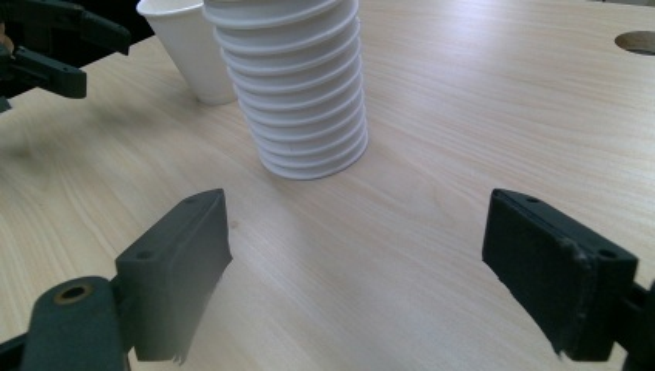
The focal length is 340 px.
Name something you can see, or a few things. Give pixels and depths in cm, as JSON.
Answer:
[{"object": "single cup", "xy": [189, 53], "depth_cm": 28.7}]

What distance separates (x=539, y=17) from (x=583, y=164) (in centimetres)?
23.5

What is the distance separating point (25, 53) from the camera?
0.227 metres

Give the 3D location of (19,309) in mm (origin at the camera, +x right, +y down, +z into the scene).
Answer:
(-183, 74, 198)

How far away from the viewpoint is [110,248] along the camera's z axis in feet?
0.724

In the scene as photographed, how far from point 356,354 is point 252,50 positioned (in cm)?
15.7

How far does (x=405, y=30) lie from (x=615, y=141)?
246mm

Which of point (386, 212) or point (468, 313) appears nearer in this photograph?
point (468, 313)

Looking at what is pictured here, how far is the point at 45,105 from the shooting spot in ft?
1.278

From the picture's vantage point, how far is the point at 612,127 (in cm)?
23.1

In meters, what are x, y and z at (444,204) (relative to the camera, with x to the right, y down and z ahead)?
(0.072, 0.012, 0.206)

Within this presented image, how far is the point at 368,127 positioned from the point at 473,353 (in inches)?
6.90

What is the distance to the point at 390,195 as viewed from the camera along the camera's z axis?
218mm

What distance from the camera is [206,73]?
0.304 m

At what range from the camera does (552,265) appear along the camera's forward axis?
0.240ft

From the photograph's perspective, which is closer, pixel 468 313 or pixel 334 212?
pixel 468 313

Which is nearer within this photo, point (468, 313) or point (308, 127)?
point (468, 313)

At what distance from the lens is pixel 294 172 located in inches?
9.20
